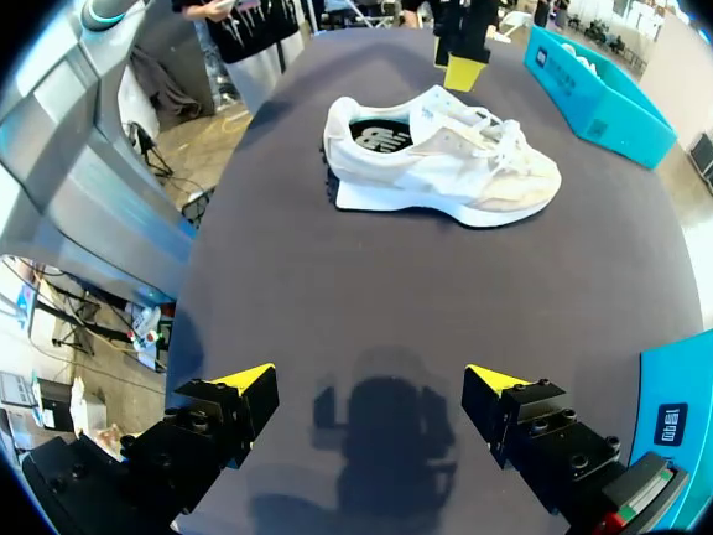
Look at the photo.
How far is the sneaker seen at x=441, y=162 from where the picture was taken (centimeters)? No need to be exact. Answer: around 22 cm
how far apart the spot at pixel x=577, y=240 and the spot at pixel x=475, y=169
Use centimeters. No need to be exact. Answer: around 19 cm
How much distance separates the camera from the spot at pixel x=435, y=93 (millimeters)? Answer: around 232 mm
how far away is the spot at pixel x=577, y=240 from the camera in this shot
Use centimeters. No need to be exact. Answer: around 25 cm
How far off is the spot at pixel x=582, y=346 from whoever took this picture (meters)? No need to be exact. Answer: around 0.20 m
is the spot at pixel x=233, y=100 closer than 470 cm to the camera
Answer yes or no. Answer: yes
